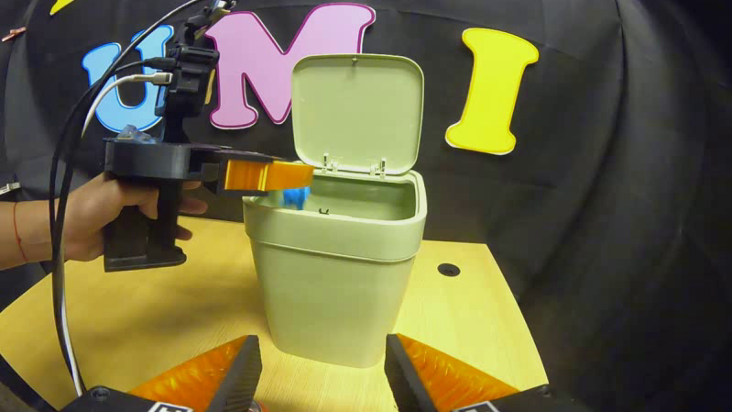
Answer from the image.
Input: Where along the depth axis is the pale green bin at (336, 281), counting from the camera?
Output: 295 millimetres.
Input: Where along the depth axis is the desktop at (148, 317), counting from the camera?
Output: 385 millimetres.
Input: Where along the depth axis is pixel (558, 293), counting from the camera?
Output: 640 millimetres.
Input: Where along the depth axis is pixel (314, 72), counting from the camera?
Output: 380 millimetres.
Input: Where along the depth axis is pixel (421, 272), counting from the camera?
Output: 608 millimetres.
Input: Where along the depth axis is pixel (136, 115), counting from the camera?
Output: 514 millimetres.
